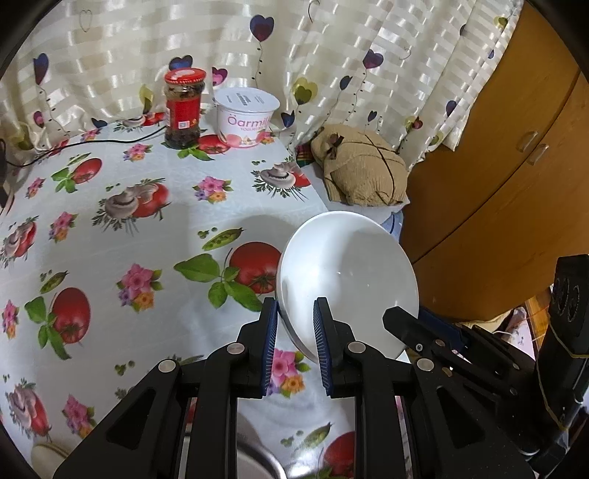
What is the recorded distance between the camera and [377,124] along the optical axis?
2.281 ft

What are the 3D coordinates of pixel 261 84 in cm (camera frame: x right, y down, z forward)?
(-7.0, -35.7, 39.9)

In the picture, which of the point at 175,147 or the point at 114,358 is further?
the point at 175,147

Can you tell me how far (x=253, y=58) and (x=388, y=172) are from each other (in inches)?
17.20

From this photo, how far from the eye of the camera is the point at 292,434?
6.77 inches

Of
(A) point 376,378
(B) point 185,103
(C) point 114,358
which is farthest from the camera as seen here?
(B) point 185,103

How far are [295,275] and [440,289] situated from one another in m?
0.953

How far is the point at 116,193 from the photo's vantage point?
0.250 m

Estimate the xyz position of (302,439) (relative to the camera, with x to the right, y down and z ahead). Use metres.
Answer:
(0.009, 0.197, 0.171)

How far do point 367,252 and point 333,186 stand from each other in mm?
432

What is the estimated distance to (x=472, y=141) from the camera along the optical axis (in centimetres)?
54.9

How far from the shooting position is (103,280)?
0.624 ft

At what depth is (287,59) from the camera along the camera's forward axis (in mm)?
312

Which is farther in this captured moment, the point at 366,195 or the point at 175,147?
the point at 366,195

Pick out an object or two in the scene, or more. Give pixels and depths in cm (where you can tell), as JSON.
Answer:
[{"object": "wooden cabinet", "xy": [515, 184]}, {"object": "floral tablecloth", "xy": [111, 258], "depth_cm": 20.6}, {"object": "cream plate", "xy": [47, 457]}, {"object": "yogurt tub", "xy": [244, 120], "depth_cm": 32.1}, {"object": "metal dish", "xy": [258, 457]}, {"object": "red-lidded jar", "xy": [183, 106], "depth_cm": 26.6}]

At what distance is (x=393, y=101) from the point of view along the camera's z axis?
23.48 inches

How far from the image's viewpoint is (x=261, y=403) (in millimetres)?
184

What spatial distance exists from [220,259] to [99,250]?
164 millimetres
